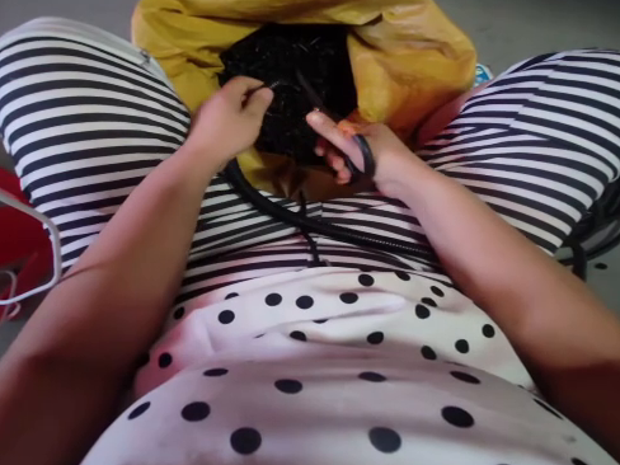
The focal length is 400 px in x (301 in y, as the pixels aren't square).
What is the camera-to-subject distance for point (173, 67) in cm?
49.9

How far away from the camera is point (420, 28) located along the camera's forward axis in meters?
0.515

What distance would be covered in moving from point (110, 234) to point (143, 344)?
105mm

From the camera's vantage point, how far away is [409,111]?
21.47 inches

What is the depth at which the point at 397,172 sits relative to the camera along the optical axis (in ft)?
1.189

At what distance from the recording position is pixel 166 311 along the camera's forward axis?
32.7cm

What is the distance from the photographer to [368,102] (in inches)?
22.75

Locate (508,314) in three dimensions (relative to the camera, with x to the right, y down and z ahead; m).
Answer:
(0.148, 0.078, 0.328)

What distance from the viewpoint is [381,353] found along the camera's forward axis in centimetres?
27.7

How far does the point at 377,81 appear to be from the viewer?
0.570 meters

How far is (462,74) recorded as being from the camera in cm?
52.3

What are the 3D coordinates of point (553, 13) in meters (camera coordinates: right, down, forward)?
(0.522, -0.611, 0.772)

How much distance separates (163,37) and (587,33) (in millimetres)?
899

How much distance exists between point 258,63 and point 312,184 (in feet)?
0.977

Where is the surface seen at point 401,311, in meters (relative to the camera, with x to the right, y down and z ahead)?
(0.059, 0.065, 0.284)

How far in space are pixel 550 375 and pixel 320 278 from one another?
0.604ft
